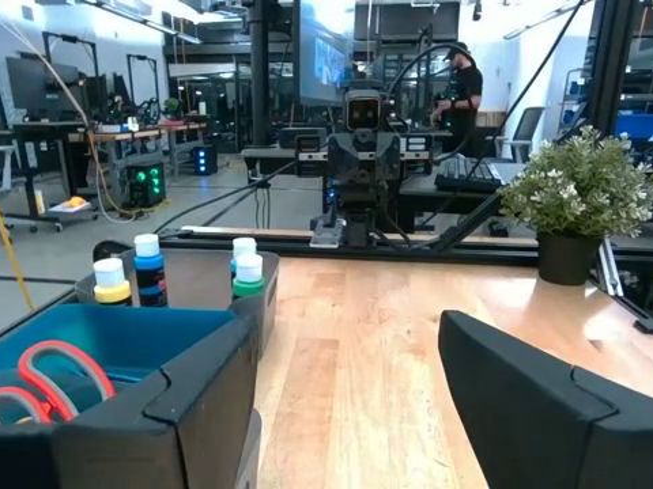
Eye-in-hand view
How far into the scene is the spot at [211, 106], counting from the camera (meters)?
5.172 meters
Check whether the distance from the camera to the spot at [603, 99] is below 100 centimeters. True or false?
true
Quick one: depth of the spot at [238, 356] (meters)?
0.085 meters
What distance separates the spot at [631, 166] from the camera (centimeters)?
59.8 centimeters
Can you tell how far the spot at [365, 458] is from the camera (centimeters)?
32.8 centimeters
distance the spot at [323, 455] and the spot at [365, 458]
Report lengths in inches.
1.2 inches
